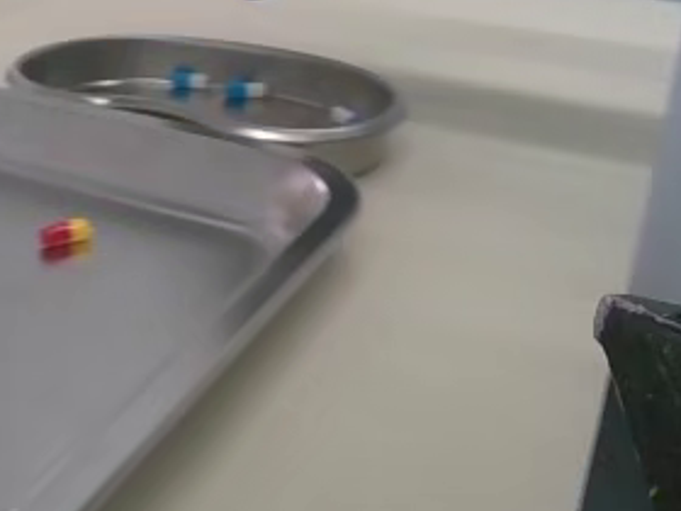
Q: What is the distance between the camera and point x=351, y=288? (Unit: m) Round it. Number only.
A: 0.30
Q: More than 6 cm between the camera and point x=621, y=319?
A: yes
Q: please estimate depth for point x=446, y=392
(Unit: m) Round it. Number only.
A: 0.26
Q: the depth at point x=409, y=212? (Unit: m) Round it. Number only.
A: 0.36
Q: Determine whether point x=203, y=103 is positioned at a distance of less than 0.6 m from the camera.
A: yes
